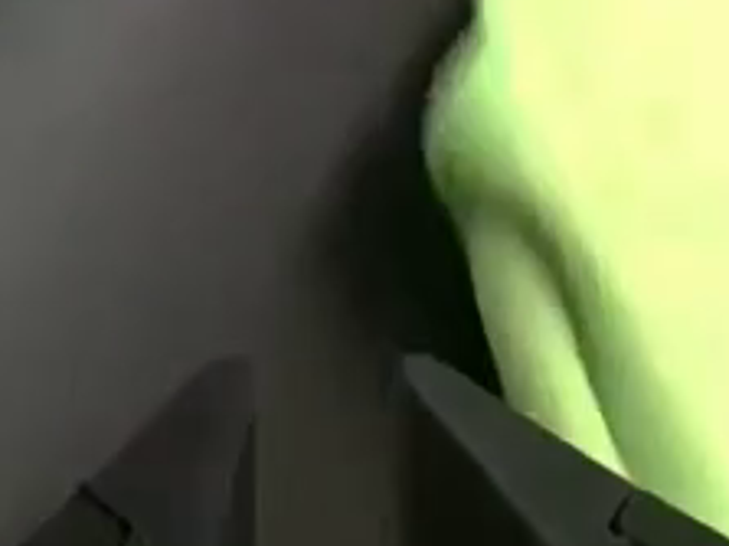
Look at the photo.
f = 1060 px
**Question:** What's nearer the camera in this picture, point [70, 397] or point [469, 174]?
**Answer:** point [70, 397]

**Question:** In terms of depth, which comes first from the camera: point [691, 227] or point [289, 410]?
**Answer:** Closer: point [289, 410]

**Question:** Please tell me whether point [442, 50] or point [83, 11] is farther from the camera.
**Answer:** Point [442, 50], by depth.

